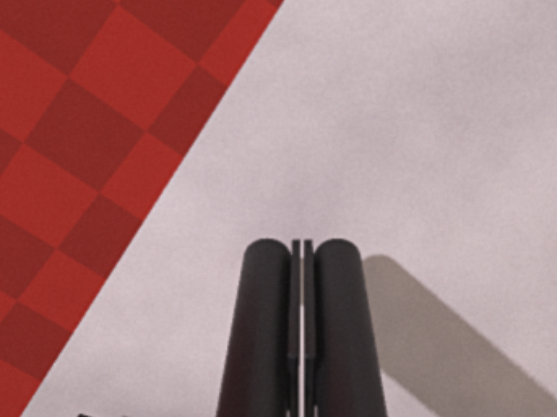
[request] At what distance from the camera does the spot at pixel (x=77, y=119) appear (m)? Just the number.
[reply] 0.138
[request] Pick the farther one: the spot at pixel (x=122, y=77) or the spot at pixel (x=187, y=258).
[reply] spot at pixel (x=187, y=258)
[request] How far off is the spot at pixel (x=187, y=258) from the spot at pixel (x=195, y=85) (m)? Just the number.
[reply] 0.044
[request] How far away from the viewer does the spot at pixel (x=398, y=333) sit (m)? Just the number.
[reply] 0.162
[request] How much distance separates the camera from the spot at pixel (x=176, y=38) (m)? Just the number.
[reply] 0.128
